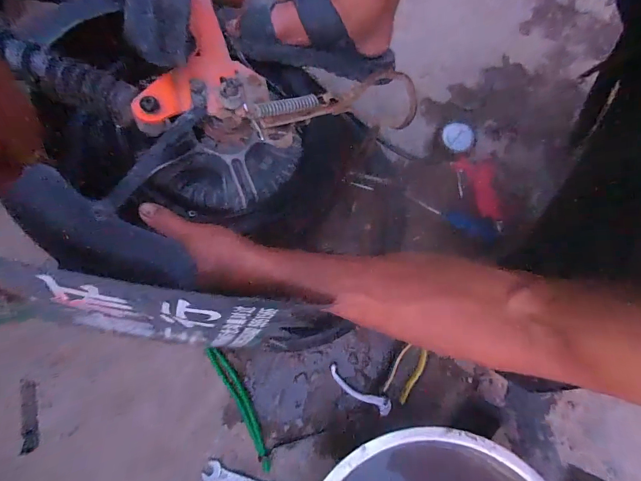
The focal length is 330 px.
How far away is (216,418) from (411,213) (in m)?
0.49

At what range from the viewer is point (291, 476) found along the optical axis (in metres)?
0.60

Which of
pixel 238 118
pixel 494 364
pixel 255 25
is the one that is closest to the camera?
pixel 494 364

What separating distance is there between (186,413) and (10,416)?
277 mm

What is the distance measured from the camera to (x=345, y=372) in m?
0.56

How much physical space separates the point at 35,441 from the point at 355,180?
0.69 meters

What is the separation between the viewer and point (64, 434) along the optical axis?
0.56m

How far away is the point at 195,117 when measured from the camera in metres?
0.34

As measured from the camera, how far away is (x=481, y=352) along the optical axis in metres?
0.27

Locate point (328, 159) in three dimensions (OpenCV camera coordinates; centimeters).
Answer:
(1.5, -14.8, 61.3)

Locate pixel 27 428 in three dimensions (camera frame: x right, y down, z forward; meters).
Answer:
(-0.476, 0.305, 0.544)

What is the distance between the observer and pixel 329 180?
2.016 feet

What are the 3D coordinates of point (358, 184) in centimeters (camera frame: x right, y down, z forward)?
(7.1, -10.4, 62.1)

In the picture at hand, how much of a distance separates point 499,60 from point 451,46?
102mm

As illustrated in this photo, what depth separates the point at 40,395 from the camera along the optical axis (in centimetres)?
55.9

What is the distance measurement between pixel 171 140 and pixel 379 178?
1.231ft

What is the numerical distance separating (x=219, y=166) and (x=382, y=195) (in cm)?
33.0

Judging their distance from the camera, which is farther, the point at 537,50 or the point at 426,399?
the point at 537,50

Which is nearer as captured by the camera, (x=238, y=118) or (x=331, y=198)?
(x=238, y=118)

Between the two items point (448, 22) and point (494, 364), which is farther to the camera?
point (448, 22)

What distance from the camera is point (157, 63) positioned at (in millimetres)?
330

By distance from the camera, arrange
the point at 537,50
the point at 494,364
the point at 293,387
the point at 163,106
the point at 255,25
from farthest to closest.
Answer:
the point at 537,50 > the point at 293,387 > the point at 255,25 > the point at 163,106 > the point at 494,364

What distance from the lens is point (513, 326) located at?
25.7cm
